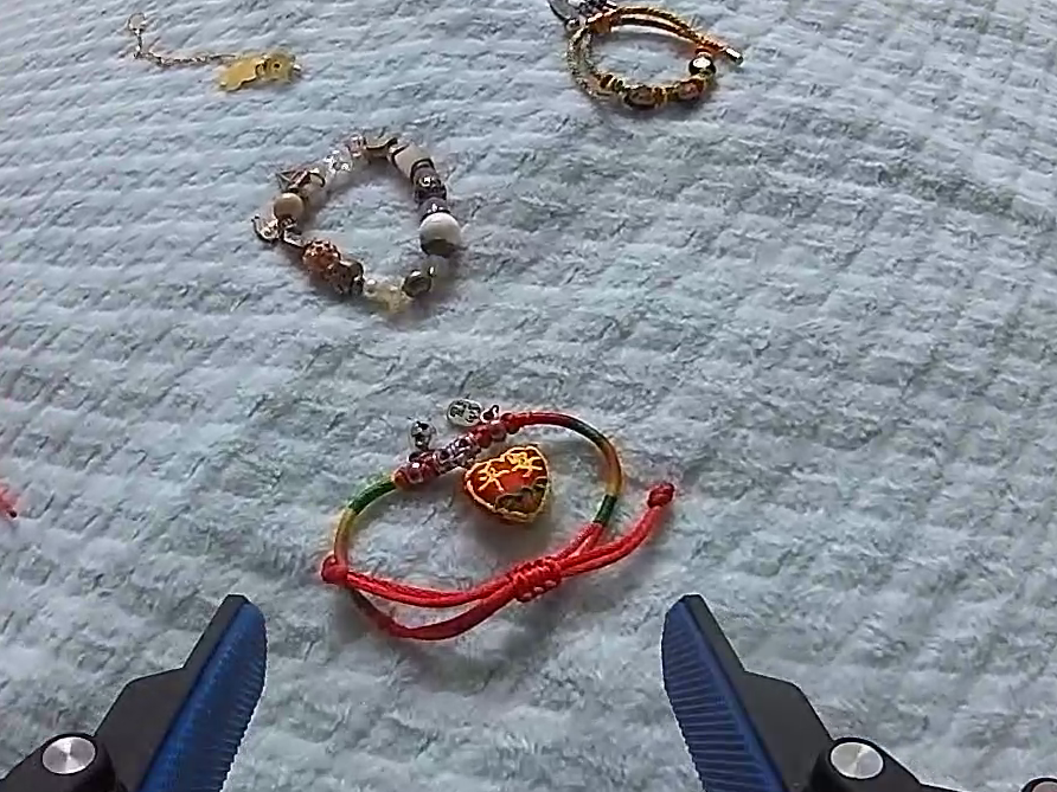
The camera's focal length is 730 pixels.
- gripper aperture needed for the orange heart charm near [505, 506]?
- about 0.7 inches
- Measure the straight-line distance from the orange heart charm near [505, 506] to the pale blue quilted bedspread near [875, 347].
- about 4.5 inches
